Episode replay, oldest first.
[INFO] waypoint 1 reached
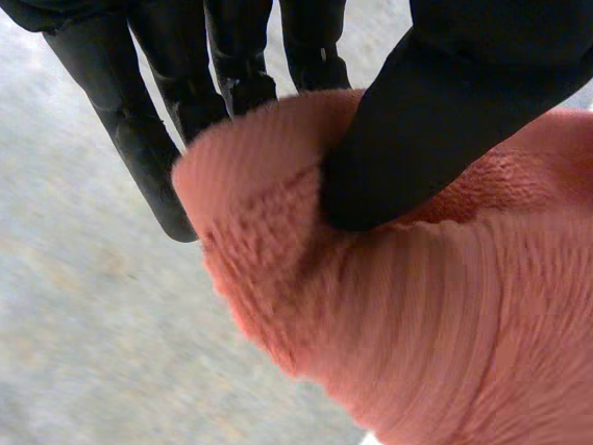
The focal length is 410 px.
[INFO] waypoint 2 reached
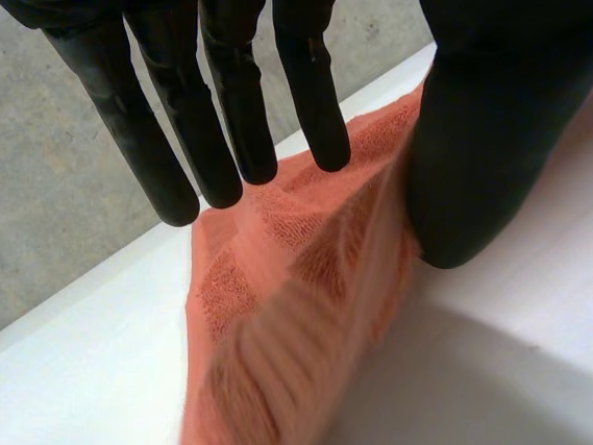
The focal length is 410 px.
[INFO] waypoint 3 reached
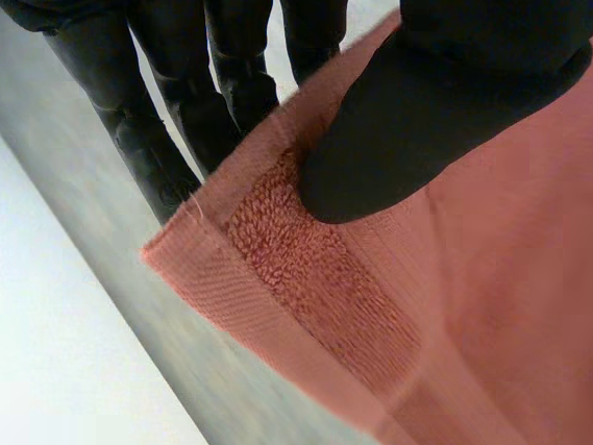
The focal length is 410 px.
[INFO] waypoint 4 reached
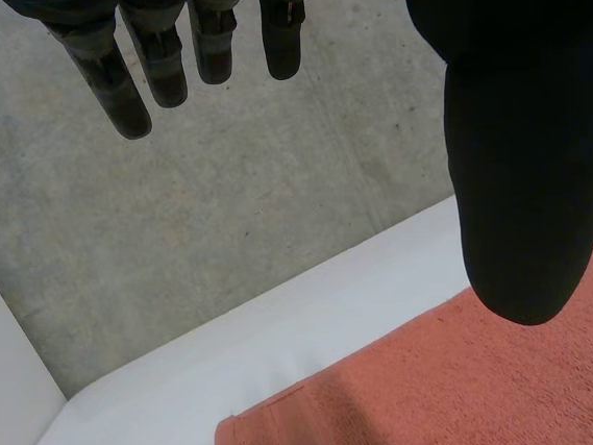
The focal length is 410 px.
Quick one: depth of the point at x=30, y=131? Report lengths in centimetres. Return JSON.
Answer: {"answer_cm": 58.8}
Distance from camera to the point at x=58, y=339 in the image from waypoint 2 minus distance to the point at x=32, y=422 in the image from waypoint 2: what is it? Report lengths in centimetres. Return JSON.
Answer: {"answer_cm": 12.0}
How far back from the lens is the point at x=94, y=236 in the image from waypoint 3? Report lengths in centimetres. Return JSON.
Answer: {"answer_cm": 71.3}
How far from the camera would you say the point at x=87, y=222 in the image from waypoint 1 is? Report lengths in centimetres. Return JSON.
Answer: {"answer_cm": 54.1}
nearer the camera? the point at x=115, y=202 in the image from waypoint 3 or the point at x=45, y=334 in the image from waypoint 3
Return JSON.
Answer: {"answer": "point at x=45, y=334 in the image from waypoint 3"}
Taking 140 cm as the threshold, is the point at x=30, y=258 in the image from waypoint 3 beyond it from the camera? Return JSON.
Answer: {"answer": false}
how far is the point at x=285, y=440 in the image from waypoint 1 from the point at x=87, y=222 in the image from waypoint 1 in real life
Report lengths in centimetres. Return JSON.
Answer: {"answer_cm": 38.7}
